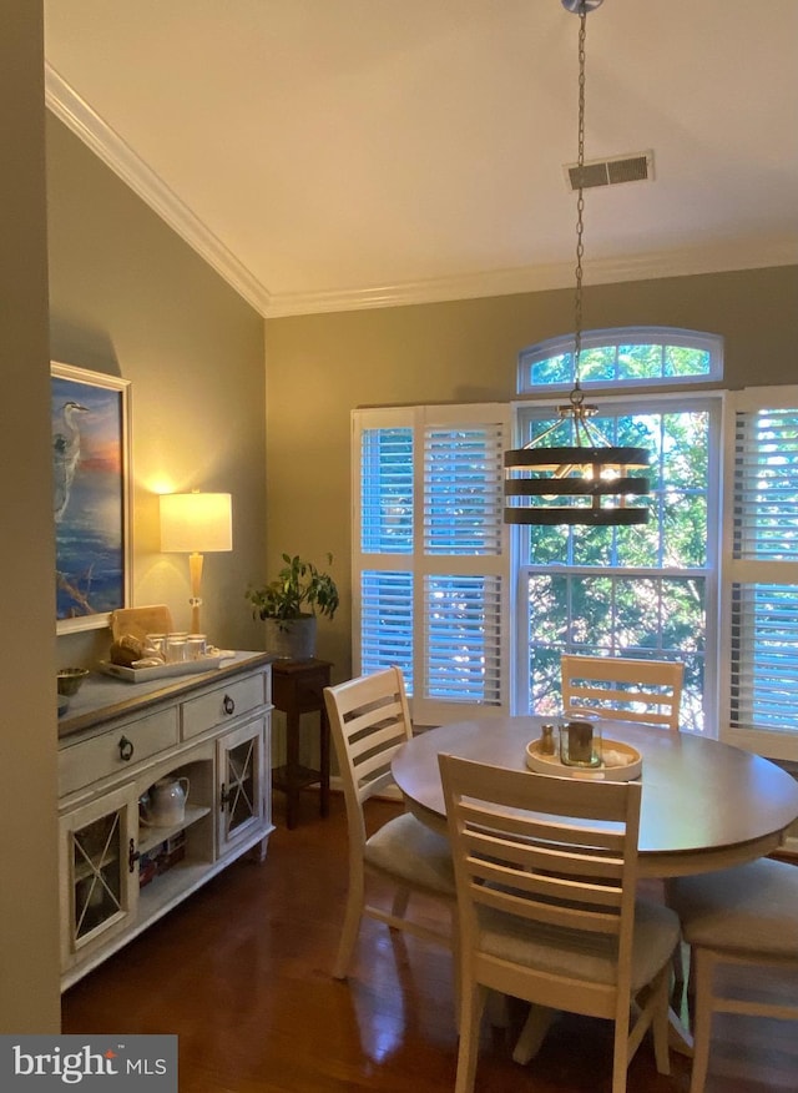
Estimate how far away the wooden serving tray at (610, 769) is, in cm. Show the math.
Opposite edges: (524, 753), (642, 761)
True size: about 34.3 cm
Size in the image = sqrt((642 - 524)^2 + (761 - 753)^2) = 118 px
Focal length: about 760 px
Distance = focal length * true size / size in the image = 760 * 34.3 / 118 = 220.9 cm
